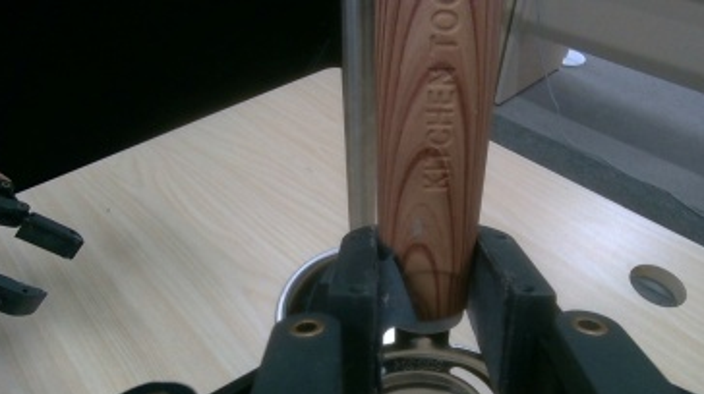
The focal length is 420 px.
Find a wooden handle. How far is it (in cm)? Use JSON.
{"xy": [436, 33], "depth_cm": 7.5}
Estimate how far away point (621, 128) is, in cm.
209.3
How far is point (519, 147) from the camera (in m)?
1.955
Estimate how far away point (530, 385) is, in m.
0.078
